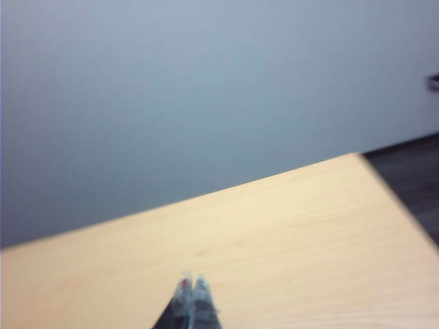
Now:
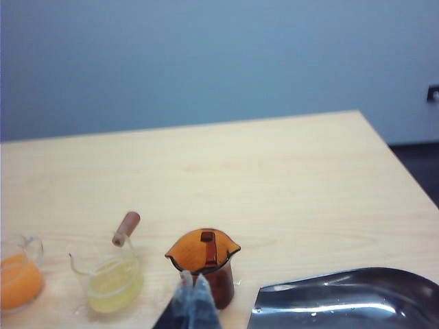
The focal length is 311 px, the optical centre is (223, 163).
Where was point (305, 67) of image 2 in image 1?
[301, 88]
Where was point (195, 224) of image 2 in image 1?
out of view
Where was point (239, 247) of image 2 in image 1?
out of view
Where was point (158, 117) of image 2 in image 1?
[170, 166]
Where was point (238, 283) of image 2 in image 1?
out of view
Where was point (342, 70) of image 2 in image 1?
[339, 83]
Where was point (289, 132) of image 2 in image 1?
[289, 192]
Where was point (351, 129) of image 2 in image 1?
[351, 179]
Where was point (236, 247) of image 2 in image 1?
out of view
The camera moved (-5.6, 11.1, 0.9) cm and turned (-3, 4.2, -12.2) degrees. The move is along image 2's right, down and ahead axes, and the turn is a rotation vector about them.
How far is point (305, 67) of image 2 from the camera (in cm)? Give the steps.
In image 1: (301, 88)
Lens distortion: small
Corrected for the turn = (301, 88) rotated by (3, -4.2, 12.2) degrees = (294, 88)
Shift in y = 88 - 67 = 21 px
Pixels from centre = 88 - 163 = -75 px
Depth = (focal length · move down - pixels from centre · move ahead) / shift = (311 · 11.1 - (-75) · 0.9) / 21 = (3452.1 - (-67.5)) / 21 = 3519.6 / 21 = 167.6 cm
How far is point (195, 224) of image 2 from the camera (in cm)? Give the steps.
In image 1: out of view, so can't triangulate
Depth ≈ 42.3 cm
